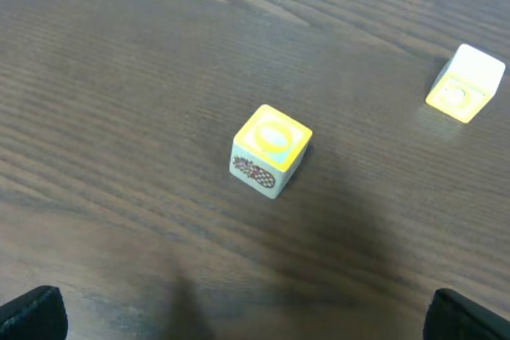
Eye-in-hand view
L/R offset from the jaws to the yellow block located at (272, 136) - right 1.5 centimeters
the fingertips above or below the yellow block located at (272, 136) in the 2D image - below
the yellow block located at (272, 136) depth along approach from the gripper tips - 10.9 centimeters
